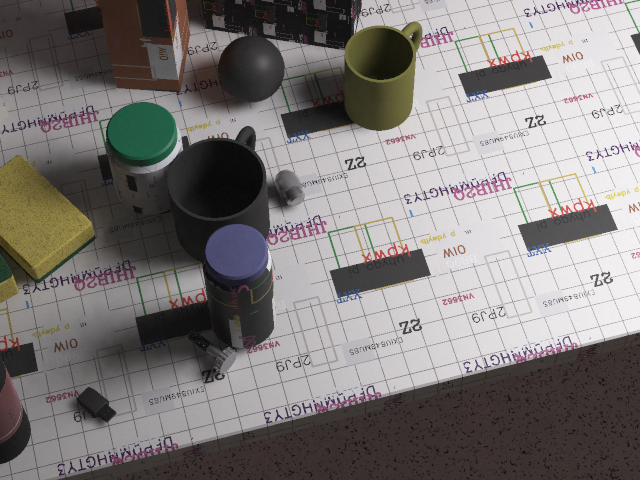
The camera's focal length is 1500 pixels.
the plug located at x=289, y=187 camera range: 1.4 m
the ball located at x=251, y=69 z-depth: 1.5 m
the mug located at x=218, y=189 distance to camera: 1.5 m
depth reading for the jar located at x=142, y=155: 1.4 m
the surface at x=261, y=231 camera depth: 1.4 m
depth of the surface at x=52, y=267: 1.4 m
